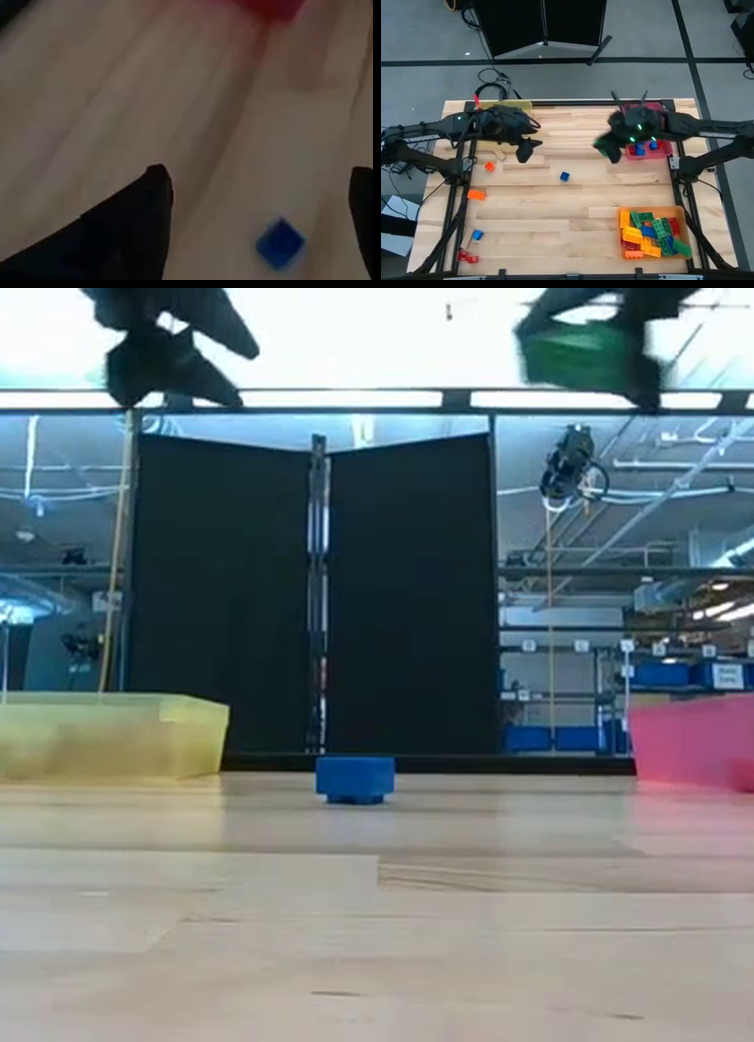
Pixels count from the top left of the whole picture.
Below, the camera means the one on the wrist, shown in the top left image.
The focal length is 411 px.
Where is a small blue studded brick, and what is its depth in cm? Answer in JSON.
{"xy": [279, 244], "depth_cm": 35.8}
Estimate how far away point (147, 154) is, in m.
0.40
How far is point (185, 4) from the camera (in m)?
0.51
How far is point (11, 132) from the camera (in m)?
0.39
